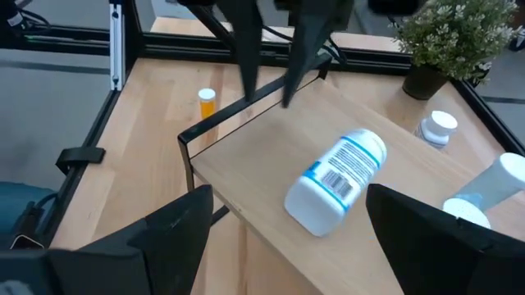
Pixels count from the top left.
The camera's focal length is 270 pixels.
Ignore everything else; how wide is the bottle seen at [323, 193]?
[A] 7.4 centimeters
[B] 3.5 centimeters
-> [B]
What's the end-to-end length of the bottle seen at [323, 193]?
[A] 4.9 centimeters
[B] 9.0 centimeters
-> [B]
what depth is the cap seen at [441, 123] at
[A] 39.6 centimeters
[B] 20.4 centimeters
-> [A]
